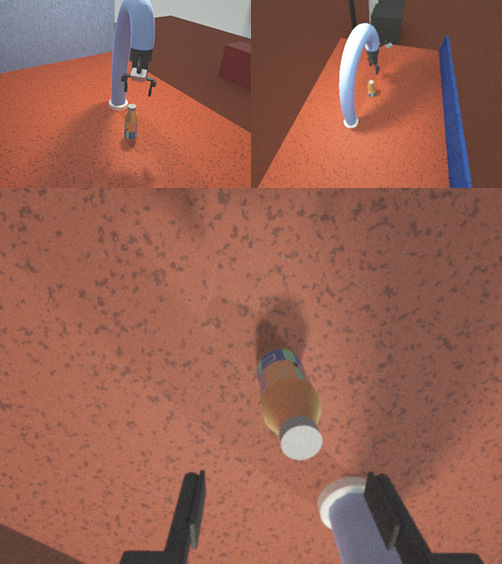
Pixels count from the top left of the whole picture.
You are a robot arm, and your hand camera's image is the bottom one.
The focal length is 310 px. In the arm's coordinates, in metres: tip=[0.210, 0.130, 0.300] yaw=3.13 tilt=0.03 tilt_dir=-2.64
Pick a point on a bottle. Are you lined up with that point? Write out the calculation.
Bottle: at (289, 402)
Going straight down, the gripper lands at: (258, 338)
Error right in the image ~ 0.018 m
Error up in the image ~ -0.015 m
Image right, in the arm's axes = (cos(yaw), sin(yaw)) = (cos(3.13), sin(3.13)) = (-1.000, 0.012)
Image up, in the arm's axes = (-sin(yaw), cos(yaw)) = (-0.012, -1.000)
Move = error right * image right + error up * image up = 0.018 * (-1.000, 0.012) + (-0.015) * (-0.012, -1.000) = (-0.018, 0.015) m
Goal = tip + move = (0.210, 0.130) + (-0.018, 0.015) = (0.192, 0.145) m
Length of the move = sqrt((-0.018)**2 + 0.015**2) = 0.023 m
Lined up (within 0.02 m)? 0.023 >= 0.02, so no
